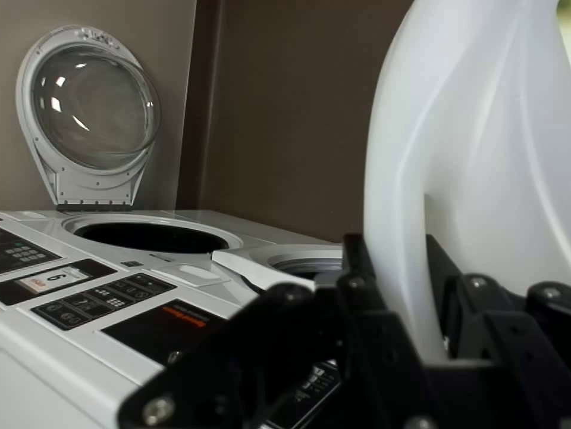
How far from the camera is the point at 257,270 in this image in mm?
824

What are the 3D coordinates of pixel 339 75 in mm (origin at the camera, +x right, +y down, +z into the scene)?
(195, -495, 1554)

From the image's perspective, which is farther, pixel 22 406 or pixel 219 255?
pixel 219 255

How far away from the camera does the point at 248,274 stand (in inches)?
32.70

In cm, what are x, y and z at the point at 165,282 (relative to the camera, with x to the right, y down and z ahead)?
(-20.9, 11.9, 77.5)

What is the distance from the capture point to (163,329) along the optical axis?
0.619 metres

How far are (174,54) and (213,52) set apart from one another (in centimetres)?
24.8

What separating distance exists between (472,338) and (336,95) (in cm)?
154.2

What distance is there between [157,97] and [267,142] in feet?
1.516

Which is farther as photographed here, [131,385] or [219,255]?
[219,255]

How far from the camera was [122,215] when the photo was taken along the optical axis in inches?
53.91

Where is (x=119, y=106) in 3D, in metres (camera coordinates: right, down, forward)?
(-0.537, -0.349, 1.449)

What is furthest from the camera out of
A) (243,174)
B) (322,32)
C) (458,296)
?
(243,174)

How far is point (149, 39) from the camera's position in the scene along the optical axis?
1558mm

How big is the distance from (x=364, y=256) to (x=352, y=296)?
0.094 ft

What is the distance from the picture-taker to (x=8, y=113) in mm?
1241

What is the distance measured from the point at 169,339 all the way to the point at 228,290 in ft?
0.654

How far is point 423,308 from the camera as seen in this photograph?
0.140 m

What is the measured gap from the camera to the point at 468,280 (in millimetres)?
124

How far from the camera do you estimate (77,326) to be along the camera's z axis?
618mm

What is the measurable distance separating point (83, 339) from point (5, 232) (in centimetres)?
56.3

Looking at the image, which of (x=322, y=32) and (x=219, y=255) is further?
(x=322, y=32)

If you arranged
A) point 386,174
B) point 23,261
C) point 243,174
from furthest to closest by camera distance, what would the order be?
point 243,174 > point 23,261 > point 386,174
